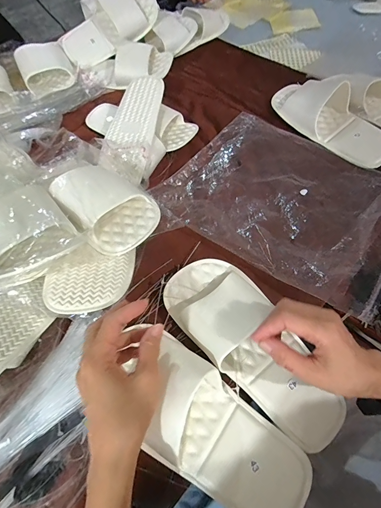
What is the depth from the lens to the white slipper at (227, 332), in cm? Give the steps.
Edge pixels: (178, 270), (334, 438)
Real size across the line of sight: about 27.8 cm
Apparent size = sqrt((334 - 178)^2 + (438 - 270)^2) = 229 px
Focal length: about 290 px
Distance from the camera = focal length * real size / apparent size = 290 * 27.8 / 229 = 35.2 cm
